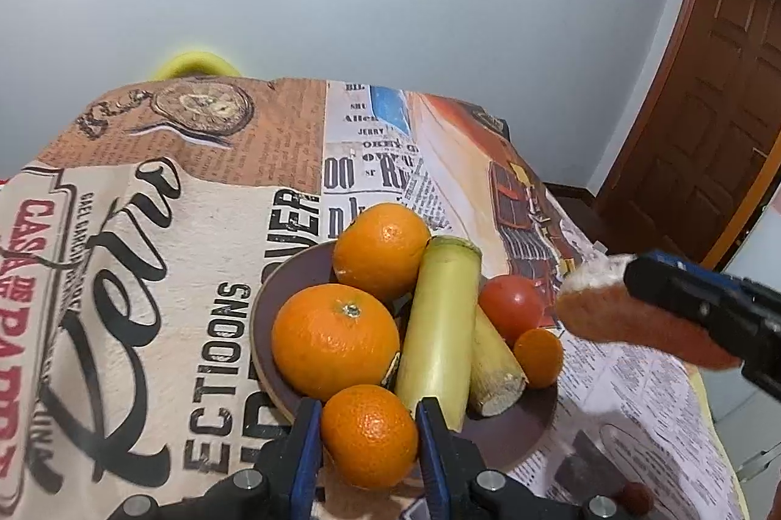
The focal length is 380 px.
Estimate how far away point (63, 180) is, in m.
0.251
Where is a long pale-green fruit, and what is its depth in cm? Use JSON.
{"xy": [436, 353], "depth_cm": 17.8}
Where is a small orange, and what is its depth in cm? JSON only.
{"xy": [369, 433], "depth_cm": 10.3}
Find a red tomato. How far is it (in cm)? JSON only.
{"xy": [511, 301], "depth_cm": 23.2}
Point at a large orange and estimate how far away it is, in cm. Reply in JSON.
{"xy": [334, 340], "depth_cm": 16.8}
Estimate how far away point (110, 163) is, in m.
0.273
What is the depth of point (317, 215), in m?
0.317
